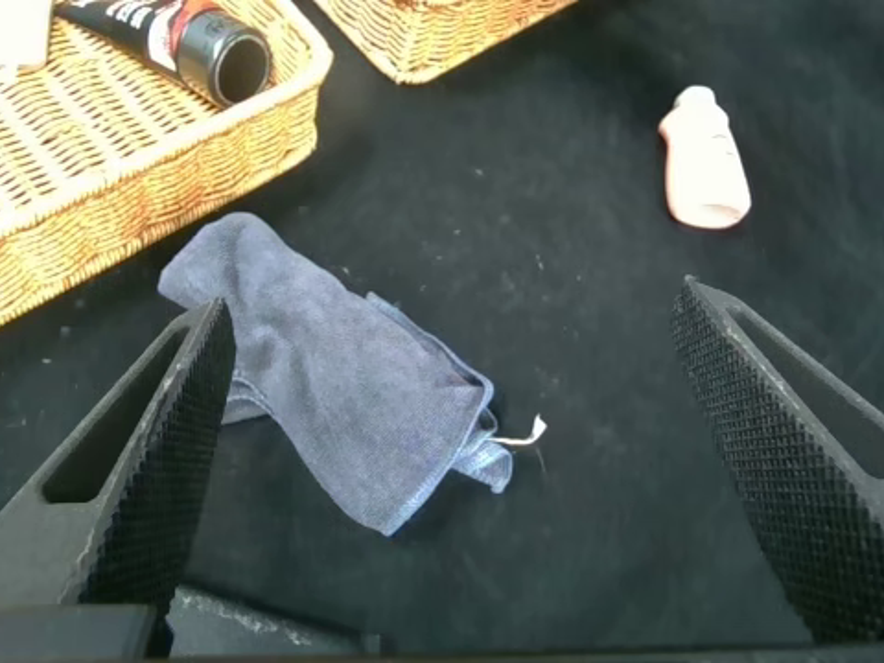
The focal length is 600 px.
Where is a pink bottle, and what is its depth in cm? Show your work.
Position in the image: (708, 199)
Endpoints: (667, 168), (735, 149)
Size in the image = sqrt((735 - 667)**2 + (168 - 149)**2) = 71 px
True size ~ 4.9 cm
Distance from the camera = focal length * true size / size in the image = 600 * 4.9 / 71 = 41.4 cm
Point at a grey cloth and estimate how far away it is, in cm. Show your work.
Position in the image: (376, 402)
Endpoints: (171, 260), (448, 469)
Size in the image = sqrt((448 - 171)**2 + (469 - 260)**2) = 347 px
True size ~ 16.0 cm
Distance from the camera = focal length * true size / size in the image = 600 * 16.0 / 347 = 27.7 cm
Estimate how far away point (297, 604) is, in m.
0.27
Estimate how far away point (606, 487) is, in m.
0.32
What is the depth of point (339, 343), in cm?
27.9
